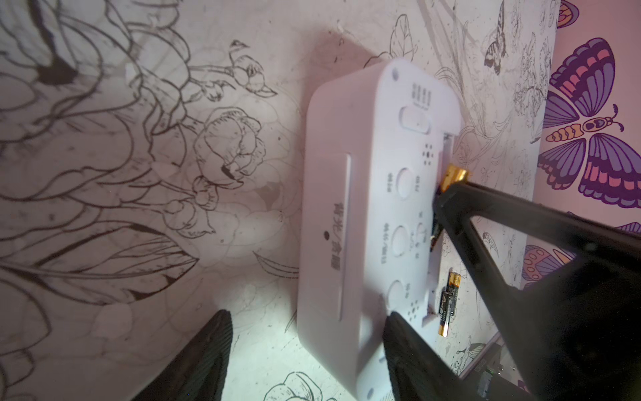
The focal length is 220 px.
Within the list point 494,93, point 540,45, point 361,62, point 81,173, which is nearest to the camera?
point 81,173

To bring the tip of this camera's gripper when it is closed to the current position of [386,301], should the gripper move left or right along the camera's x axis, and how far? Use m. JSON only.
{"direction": "right", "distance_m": 0.032}

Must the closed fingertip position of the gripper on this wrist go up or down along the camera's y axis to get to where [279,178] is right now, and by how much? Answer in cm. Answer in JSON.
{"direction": "up", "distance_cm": 5.9}

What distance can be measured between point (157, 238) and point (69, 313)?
0.03 m

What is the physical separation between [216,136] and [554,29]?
2.402ft

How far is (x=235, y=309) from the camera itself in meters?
0.10

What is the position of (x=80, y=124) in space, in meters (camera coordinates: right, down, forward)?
(-0.070, -0.021, 0.068)

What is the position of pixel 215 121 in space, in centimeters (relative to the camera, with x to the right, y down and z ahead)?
(-3.8, -2.9, 9.1)

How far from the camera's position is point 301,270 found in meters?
0.11

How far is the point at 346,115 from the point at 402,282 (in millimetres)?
73

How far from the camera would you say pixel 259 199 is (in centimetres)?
10.6

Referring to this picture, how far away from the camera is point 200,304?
0.10 m

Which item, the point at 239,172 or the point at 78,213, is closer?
the point at 78,213

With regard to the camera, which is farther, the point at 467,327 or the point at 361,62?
the point at 467,327

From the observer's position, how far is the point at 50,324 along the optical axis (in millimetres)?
69

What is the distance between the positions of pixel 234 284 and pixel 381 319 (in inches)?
2.59

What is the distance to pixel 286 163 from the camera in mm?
113

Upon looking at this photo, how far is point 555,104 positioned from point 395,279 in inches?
27.62

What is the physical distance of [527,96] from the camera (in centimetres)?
39.0

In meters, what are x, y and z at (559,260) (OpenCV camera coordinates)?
(0.554, 0.131, 0.497)

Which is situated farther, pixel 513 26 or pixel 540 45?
pixel 540 45

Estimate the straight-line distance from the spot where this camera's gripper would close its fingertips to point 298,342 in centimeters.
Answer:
4.4

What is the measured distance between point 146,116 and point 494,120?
15.04 inches

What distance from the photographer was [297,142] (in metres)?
0.12

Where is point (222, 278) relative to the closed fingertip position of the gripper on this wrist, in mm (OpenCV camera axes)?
(-39, -17, 4)

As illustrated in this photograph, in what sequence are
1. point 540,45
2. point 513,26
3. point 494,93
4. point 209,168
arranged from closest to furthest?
point 209,168 < point 494,93 < point 513,26 < point 540,45

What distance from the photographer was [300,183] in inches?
4.69
